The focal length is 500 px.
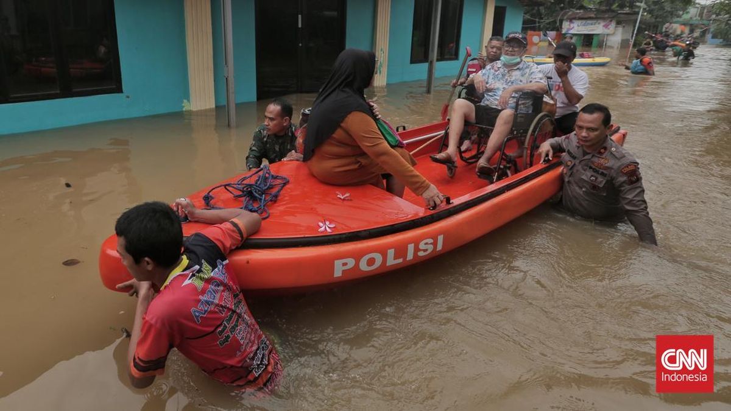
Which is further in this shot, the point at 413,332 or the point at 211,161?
the point at 211,161

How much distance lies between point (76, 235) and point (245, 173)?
1.47 m

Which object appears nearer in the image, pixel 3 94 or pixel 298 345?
pixel 298 345

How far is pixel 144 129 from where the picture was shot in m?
6.65

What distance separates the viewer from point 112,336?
258 cm

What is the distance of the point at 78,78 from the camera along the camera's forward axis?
6.54 meters

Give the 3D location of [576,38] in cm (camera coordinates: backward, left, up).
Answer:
(-2861, -1207, 954)

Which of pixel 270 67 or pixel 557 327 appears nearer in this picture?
pixel 557 327

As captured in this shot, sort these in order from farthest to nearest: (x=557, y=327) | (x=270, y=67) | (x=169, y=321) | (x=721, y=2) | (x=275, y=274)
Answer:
(x=721, y=2), (x=270, y=67), (x=557, y=327), (x=275, y=274), (x=169, y=321)

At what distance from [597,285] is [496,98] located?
6.60 ft

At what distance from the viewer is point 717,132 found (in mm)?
8453

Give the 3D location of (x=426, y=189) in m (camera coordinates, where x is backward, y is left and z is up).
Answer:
(-2.93, -0.36, 0.09)

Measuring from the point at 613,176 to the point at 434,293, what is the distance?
1769 millimetres

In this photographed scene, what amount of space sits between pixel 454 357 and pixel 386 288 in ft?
2.34

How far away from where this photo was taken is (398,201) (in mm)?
3041

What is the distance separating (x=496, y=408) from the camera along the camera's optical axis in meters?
2.27

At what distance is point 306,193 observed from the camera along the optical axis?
293 centimetres

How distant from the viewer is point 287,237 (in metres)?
2.51

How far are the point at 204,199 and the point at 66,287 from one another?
104cm

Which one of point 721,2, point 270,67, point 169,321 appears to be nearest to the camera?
point 169,321

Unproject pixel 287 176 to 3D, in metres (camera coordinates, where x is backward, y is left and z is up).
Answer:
(-3.08, 0.48, 0.18)

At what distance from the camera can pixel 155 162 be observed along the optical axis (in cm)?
538

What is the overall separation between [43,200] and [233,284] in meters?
3.03
